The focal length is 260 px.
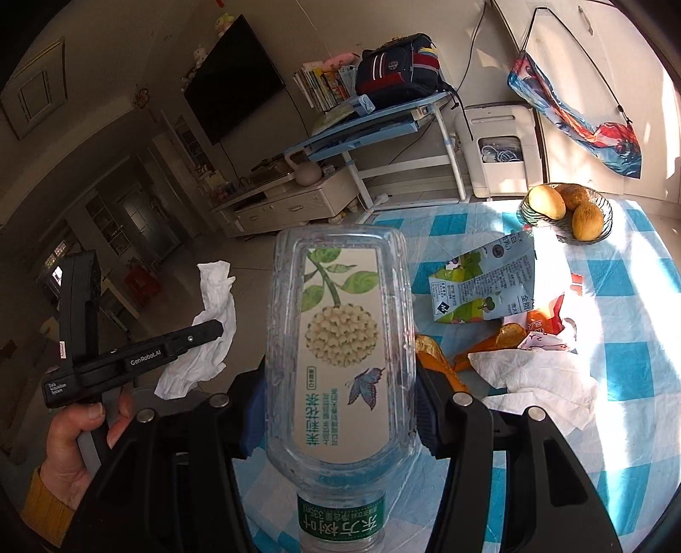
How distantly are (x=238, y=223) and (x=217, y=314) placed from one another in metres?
2.263

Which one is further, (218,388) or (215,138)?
(215,138)

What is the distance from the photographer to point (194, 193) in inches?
135.97

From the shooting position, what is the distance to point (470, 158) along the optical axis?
3.117ft

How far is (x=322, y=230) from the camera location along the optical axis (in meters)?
0.113

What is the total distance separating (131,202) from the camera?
3863mm

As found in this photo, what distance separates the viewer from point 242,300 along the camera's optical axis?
4.749ft

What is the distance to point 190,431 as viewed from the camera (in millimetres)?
58

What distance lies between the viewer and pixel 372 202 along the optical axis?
5.041ft

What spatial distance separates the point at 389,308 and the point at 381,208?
1.506m

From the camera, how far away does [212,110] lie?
5.682ft

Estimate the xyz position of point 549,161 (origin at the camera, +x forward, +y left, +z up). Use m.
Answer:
(0.730, -0.859, 0.513)

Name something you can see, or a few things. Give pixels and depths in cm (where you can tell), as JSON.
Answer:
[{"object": "worktop", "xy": [630, 370]}, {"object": "upturned plastic bottle", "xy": [340, 340], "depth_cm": 9.6}]

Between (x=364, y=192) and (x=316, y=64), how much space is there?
2.775 feet

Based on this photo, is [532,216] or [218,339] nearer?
[218,339]

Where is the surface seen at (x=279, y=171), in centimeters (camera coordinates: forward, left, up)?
(152.4, 39.2, 72.9)

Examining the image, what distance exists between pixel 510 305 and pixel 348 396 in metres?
0.142

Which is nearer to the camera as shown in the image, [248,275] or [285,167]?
[285,167]
